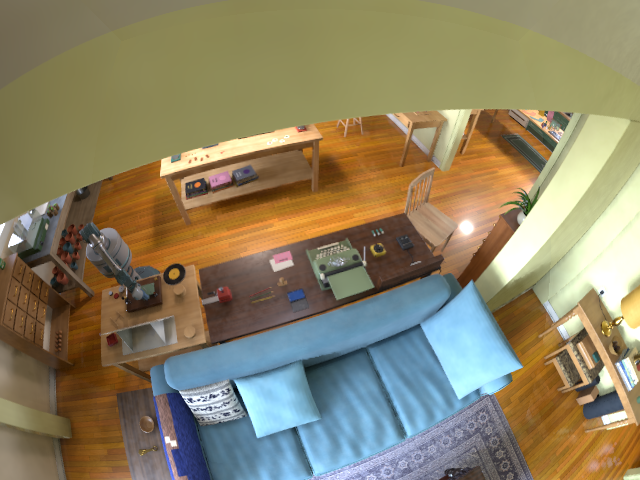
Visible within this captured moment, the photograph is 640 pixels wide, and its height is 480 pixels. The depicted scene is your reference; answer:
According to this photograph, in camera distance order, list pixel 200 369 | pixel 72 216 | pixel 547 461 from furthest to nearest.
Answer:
pixel 72 216 → pixel 547 461 → pixel 200 369

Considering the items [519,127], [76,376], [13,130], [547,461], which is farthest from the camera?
[519,127]

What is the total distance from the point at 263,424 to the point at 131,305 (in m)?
1.169

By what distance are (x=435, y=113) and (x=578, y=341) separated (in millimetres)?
3240

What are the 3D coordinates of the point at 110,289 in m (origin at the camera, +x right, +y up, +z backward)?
(-1.563, -0.369, -1.788)

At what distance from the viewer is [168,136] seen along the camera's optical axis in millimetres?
279

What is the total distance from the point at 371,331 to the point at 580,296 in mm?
2366

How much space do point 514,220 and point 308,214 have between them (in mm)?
2160

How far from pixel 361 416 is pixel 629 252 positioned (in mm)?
2618

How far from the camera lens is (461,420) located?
6.504 ft

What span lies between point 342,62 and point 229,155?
2.678 m

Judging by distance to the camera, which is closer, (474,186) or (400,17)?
(400,17)

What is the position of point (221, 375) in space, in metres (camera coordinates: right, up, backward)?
(-0.565, -0.777, -1.500)

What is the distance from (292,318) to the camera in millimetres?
1810

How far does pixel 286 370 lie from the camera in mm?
1627

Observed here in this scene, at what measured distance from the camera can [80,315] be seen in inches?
94.83

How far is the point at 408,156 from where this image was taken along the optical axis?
4098mm

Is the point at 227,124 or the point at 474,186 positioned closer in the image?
the point at 227,124

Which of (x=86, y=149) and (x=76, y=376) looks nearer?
(x=86, y=149)

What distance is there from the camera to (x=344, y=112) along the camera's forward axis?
0.339 metres

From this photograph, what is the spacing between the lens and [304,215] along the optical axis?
3326 mm

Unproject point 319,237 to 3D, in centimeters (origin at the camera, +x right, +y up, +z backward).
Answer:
(-0.4, 1.9, -220.6)

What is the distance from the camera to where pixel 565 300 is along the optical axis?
91.59 inches
